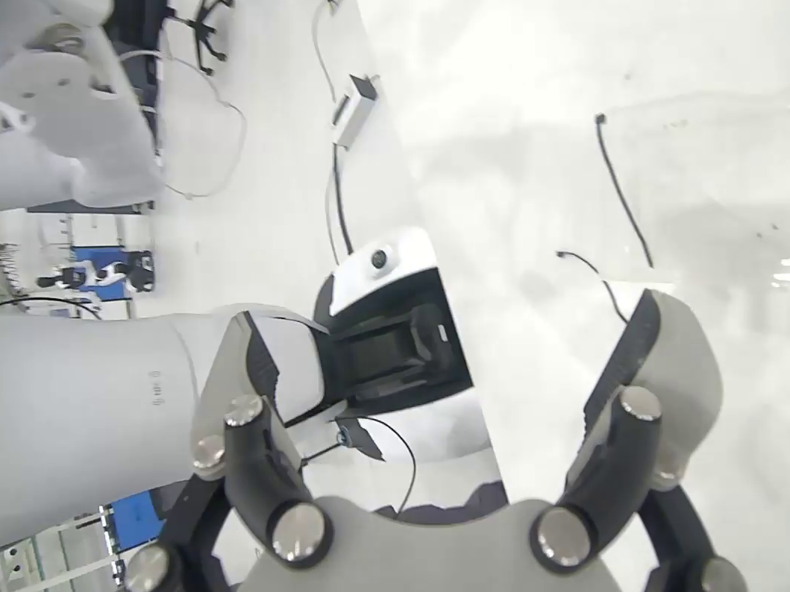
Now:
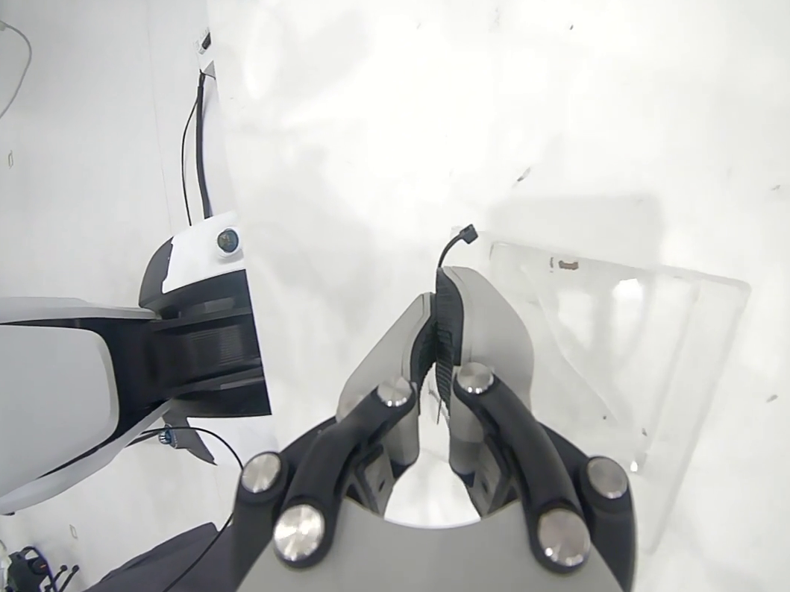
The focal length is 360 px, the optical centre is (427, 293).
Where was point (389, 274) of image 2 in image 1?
[547, 182]
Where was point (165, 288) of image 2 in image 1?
[332, 311]
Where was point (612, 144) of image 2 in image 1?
[708, 27]
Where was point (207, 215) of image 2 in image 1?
[350, 253]
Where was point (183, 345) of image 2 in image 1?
[352, 352]
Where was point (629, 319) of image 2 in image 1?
[758, 144]
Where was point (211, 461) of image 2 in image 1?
[379, 457]
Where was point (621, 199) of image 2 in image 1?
[726, 61]
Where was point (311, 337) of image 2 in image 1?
[488, 254]
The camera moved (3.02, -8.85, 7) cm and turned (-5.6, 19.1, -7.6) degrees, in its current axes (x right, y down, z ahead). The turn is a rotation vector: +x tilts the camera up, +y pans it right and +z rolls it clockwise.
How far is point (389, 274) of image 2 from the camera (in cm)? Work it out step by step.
In image 1: (547, 182)
Lens distortion: small
With the camera's turn undone = (547, 182) rotated by (5.6, -19.1, 7.6) degrees = (440, 159)
Parallax in y = 159 - 274 = -115 px
Pixels from centre = 159 - 293 = -134 px
Depth = (focal length * move down - pixels from centre * move ahead) / parallax = (360 * (-8.85) - (-134) * 7) / (-115) = (-3186 - (-938)) / (-115) = -2248 / (-115) = 19.5 cm
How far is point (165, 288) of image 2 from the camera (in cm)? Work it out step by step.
In image 1: (332, 311)
Lens distortion: too large to triangulate
Estimated depth: about 80.0 cm
